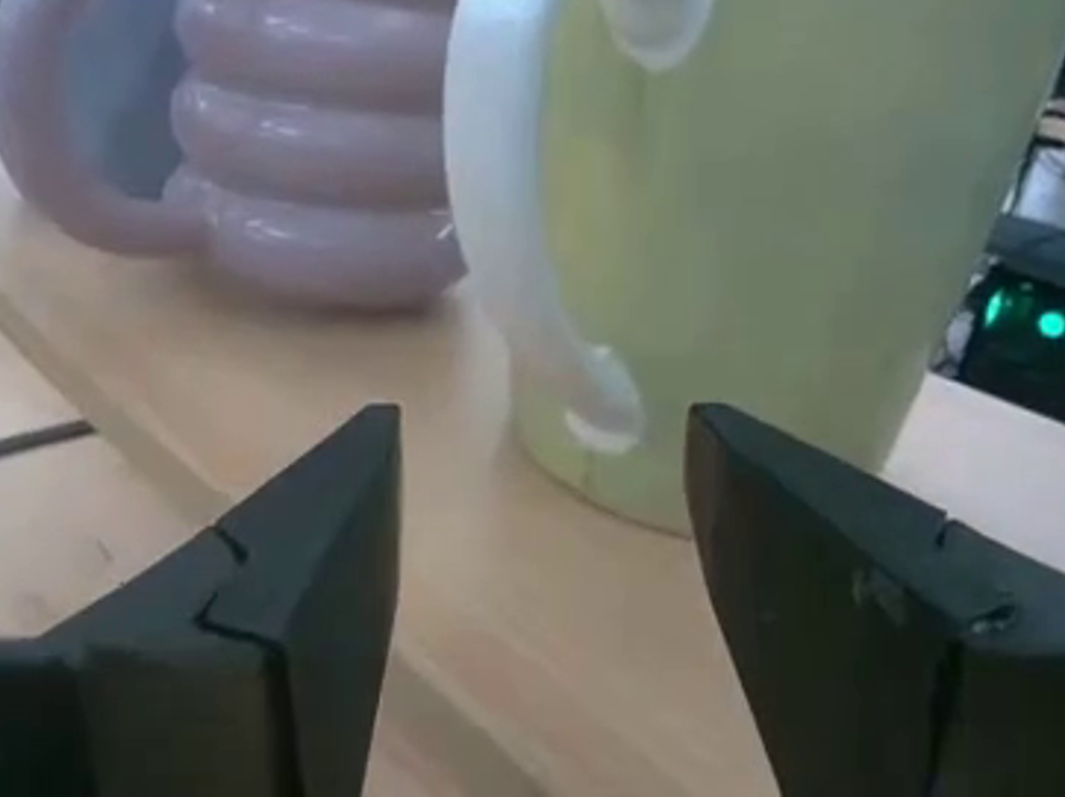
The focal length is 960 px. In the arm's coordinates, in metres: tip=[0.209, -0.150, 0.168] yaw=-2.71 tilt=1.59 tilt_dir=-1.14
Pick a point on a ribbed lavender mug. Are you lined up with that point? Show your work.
Ribbed lavender mug: pixel (307, 189)
Spot straight below the gripper: (472, 745)
Error right in the image: about -0.044 m
Error up in the image: about 0.127 m
Image right, in the arm's axes = (cos(yaw), sin(yaw)) = (cos(-2.71), sin(-2.71)) = (-0.908, -0.418)
Image up, in the arm's axes = (-sin(yaw), cos(yaw)) = (0.418, -0.908)
Move = error right * image right + error up * image up = -0.044 * (-0.908, -0.418) + 0.127 * (0.418, -0.908) = (0.093, -0.097) m
Goal = tip + move = (0.209, -0.150) + (0.093, -0.097) = (0.302, -0.247) m
Distance to move = sqrt(0.093^2 + (-0.097)^2) = 0.134 m
Lined up (within 0.02 m)? 0.134 >= 0.02, so no
